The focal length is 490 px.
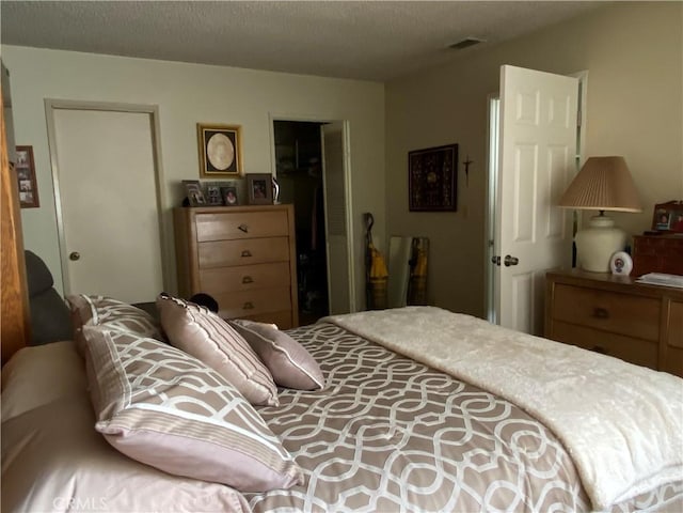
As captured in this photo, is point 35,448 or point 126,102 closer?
point 35,448

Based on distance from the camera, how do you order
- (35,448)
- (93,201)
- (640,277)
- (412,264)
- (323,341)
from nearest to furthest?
(35,448) < (323,341) < (640,277) < (93,201) < (412,264)

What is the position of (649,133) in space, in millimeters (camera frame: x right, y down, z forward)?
(1706, -683, 2695)

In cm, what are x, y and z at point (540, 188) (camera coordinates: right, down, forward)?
(121, -41, 295)

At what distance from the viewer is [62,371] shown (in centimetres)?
124

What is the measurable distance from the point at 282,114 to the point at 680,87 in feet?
9.69

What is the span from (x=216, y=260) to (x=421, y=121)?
85.9 inches

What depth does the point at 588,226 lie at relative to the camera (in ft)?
9.61

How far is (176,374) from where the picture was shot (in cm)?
103

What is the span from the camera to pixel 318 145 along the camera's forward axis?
5559mm

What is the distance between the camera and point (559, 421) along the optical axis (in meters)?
1.25

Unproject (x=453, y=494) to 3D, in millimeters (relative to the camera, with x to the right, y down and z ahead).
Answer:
(240, 511, 1047)

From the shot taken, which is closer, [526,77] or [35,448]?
[35,448]

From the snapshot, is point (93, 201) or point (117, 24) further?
point (93, 201)

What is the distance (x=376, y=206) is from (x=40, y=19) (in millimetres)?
3080

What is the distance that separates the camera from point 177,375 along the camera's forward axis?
3.36 feet

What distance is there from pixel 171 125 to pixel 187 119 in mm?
142

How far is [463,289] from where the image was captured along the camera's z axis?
161 inches

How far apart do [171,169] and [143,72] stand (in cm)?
76

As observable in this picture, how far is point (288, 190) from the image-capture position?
5746 mm

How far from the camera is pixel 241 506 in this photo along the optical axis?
3.02 ft

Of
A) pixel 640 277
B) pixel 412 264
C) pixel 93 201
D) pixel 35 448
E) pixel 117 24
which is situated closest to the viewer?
pixel 35 448

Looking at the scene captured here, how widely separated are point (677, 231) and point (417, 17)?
188 centimetres
